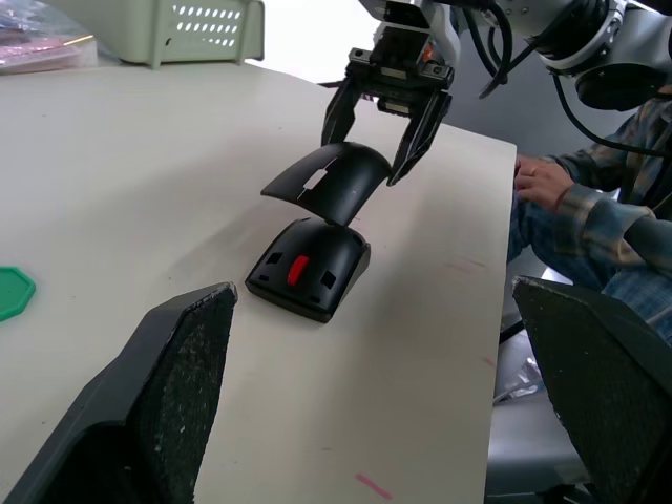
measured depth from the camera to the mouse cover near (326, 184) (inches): 10.2
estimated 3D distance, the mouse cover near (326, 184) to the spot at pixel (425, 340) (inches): 4.5
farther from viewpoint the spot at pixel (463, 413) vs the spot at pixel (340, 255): spot at pixel (340, 255)
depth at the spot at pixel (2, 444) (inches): 5.7
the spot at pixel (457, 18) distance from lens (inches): 11.1
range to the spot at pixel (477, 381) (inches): 8.8
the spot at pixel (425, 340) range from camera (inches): 9.6
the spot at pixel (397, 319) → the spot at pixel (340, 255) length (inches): 2.1
